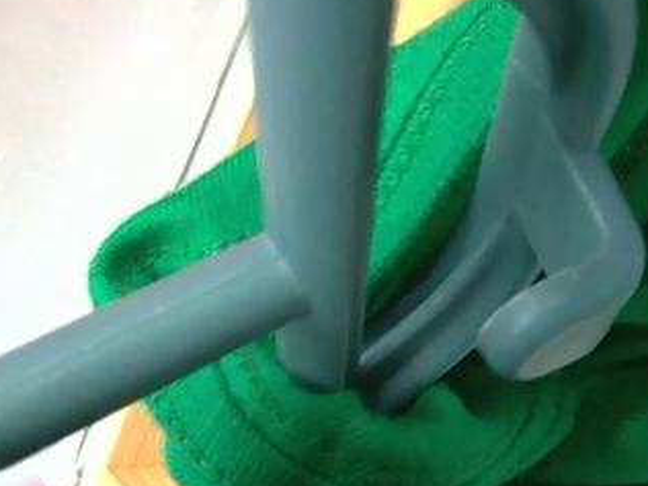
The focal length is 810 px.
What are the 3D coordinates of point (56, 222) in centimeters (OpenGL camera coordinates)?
(-17.8, 1.2, -55.9)

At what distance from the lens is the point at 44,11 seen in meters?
0.501

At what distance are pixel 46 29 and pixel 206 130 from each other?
12.0cm

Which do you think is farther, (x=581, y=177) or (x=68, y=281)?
(x=68, y=281)

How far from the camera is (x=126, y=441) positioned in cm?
49.2

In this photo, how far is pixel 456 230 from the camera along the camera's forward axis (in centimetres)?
9.0

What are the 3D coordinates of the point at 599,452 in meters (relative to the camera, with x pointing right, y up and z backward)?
(0.041, -0.031, -0.113)

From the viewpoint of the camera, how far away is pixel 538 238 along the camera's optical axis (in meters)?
0.085

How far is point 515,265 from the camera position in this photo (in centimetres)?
8.7

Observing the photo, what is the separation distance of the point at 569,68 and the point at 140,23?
19.80 inches

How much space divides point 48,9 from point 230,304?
0.482 metres

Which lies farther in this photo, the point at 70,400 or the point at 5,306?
the point at 5,306

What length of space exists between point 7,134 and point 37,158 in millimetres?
25

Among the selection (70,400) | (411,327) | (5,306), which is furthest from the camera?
(5,306)

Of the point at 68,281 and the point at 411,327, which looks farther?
the point at 68,281

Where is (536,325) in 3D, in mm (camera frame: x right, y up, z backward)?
(21, -8, -79)

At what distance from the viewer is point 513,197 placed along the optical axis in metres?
0.086

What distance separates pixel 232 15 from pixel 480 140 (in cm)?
51.6

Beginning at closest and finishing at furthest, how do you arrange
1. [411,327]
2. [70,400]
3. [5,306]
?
[70,400], [411,327], [5,306]

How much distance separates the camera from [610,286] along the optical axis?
78mm

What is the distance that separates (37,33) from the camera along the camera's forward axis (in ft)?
1.654

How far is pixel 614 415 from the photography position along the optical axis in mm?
113

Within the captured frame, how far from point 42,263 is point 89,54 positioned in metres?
0.143
